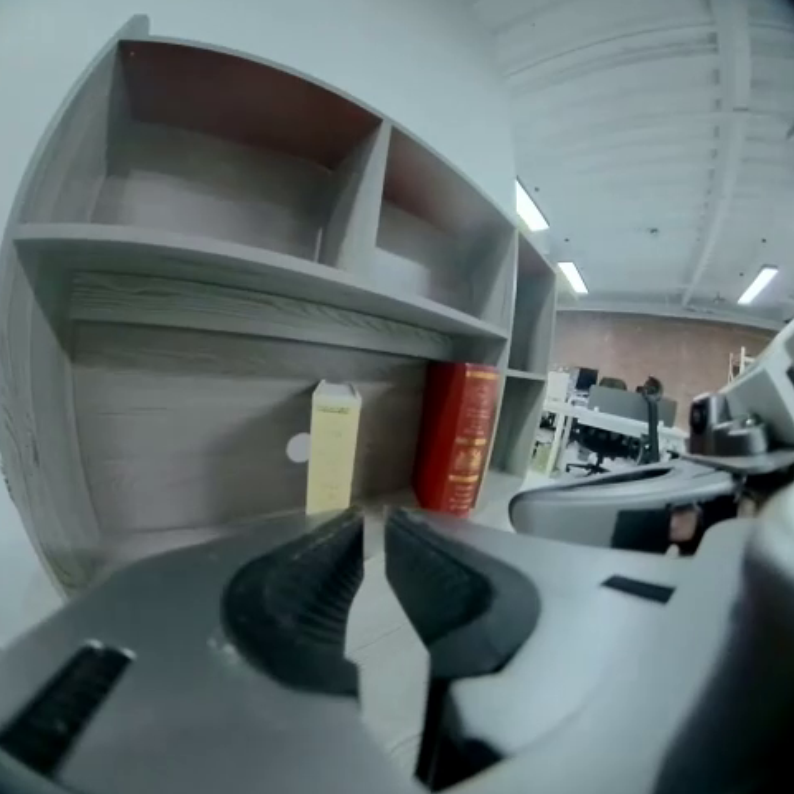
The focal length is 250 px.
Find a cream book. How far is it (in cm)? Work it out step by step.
Position in the image: (335, 401)
Edges: (310, 446), (355, 449)
Size in pixels = √((355 - 310)² + (449 - 446)²) = 45 px
Real size ≈ 4.3 cm
Depth = focal length · real size / size in pixels = 250 · 4.3 / 45 = 23.9 cm
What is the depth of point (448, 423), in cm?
36.6
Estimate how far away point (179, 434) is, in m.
0.256
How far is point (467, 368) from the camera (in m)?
0.326
